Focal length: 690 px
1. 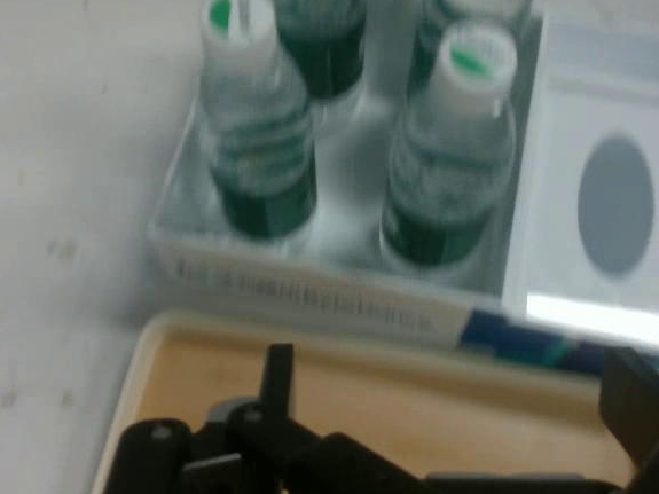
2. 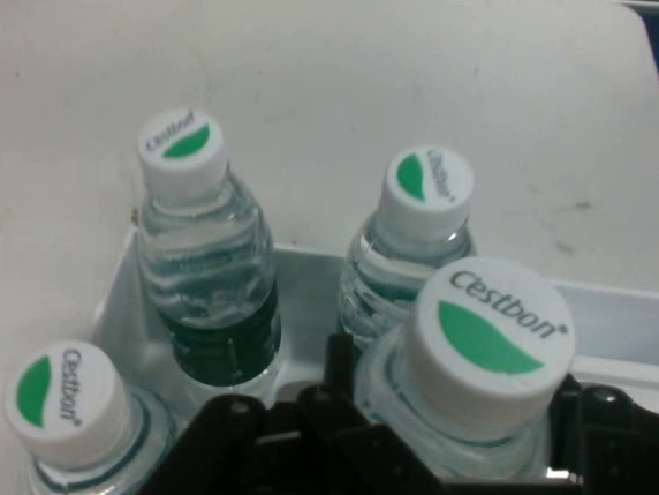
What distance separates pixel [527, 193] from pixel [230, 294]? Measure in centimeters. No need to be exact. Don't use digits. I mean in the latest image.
twenty-seven centimetres
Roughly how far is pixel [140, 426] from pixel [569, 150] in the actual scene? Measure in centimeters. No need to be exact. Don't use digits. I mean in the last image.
forty centimetres
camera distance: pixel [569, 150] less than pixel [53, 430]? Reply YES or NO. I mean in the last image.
NO
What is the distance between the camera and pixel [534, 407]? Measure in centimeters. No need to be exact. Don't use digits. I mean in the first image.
forty-one centimetres
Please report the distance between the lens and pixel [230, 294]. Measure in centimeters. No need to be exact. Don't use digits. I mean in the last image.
thirty-one centimetres
